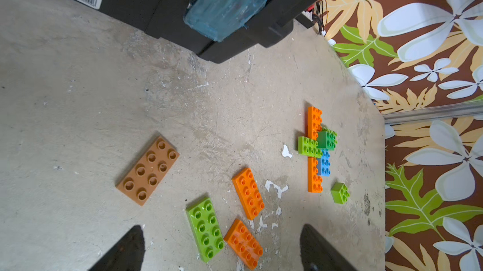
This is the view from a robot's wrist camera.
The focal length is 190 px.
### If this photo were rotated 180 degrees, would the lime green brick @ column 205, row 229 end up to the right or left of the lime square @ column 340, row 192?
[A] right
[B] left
A

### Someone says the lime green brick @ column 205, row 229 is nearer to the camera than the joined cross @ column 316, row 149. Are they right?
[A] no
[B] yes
B

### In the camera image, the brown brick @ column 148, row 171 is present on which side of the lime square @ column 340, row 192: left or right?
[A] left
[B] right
A

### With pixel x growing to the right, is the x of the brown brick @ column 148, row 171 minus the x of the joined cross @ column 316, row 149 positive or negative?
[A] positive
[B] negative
B

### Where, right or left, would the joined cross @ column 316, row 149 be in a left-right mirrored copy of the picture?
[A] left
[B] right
A

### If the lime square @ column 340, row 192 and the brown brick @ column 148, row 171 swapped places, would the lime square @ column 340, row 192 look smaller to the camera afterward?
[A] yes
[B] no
B

